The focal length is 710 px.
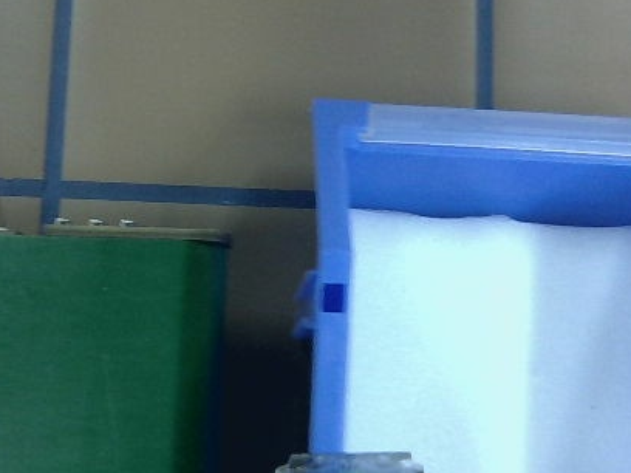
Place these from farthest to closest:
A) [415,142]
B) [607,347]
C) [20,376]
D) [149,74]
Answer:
[149,74], [607,347], [415,142], [20,376]

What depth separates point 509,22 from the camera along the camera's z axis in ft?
1.365

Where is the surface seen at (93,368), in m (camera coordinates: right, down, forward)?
(-0.094, 0.056, 0.296)

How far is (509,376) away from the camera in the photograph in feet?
1.147

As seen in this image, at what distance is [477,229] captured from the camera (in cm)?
36.2

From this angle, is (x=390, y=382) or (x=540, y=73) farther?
(x=540, y=73)

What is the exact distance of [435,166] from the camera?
13.26 inches

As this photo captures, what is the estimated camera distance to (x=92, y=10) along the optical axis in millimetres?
400

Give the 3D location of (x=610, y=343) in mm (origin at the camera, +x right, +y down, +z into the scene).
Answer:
(146, 53, 357)

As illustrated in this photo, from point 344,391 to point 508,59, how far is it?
251 mm

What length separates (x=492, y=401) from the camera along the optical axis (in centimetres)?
34.7

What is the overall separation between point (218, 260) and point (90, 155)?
0.390 ft

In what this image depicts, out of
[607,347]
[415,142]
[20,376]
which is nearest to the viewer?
[20,376]

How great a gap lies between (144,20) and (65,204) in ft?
0.366

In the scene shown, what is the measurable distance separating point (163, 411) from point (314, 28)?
0.229m

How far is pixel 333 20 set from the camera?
1.342ft

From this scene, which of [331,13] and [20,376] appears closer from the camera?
[20,376]

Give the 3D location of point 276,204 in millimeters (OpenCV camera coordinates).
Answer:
(-21, -17, 387)

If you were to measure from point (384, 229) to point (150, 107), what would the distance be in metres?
0.145

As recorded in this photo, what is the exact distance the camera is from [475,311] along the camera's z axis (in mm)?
354

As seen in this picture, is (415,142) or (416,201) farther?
(416,201)

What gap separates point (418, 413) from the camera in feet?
1.123

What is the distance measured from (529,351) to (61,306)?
0.222 metres
